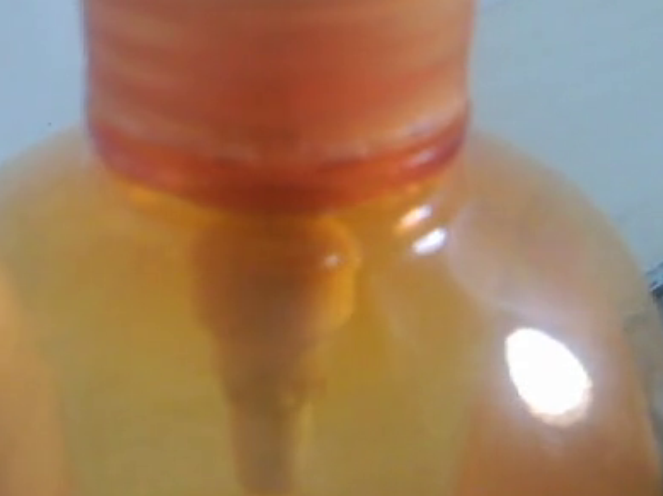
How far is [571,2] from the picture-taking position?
0.516 metres

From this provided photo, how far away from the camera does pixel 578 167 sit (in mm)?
400

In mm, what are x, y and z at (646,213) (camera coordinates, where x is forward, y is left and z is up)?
(365, -131, 15)

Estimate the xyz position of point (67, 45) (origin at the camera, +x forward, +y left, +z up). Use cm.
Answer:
(45.0, 14.5, 11.2)

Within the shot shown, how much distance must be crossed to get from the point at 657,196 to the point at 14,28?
1.075ft

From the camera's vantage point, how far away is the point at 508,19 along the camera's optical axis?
1.706ft

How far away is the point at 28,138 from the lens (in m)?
0.475

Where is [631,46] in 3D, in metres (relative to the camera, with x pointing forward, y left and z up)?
(0.464, -0.160, 0.108)

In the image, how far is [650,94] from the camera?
0.428 metres

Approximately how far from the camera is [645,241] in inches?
13.93

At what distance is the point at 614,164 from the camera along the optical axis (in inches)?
15.59

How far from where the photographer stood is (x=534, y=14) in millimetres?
517

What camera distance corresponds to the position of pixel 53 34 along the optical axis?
444 mm
